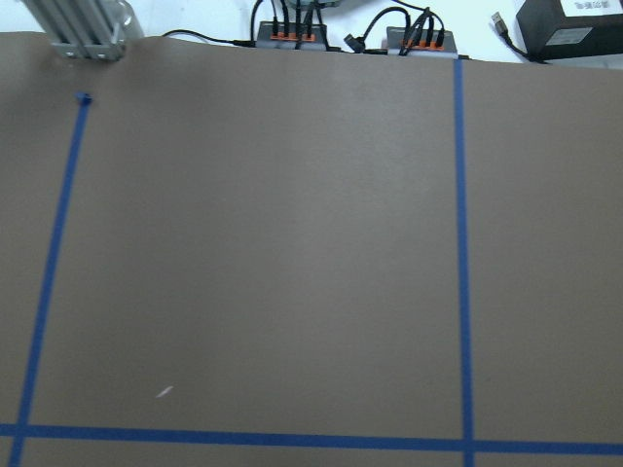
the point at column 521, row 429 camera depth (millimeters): 405
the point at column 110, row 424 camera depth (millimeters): 393
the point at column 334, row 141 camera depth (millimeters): 474
